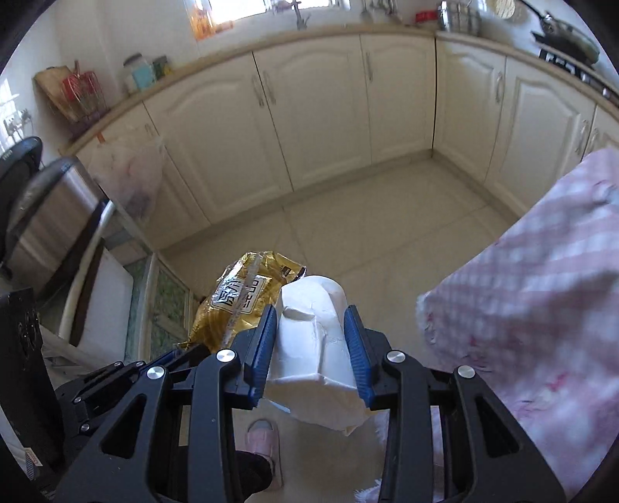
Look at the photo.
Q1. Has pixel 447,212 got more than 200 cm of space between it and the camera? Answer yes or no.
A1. no

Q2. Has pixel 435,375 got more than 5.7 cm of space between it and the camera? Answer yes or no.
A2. yes

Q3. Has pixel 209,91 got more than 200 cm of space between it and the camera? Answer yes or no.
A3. no

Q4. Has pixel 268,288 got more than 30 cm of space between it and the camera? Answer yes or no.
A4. no

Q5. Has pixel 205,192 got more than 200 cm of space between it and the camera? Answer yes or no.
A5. no

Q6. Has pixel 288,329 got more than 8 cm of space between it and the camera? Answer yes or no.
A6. yes

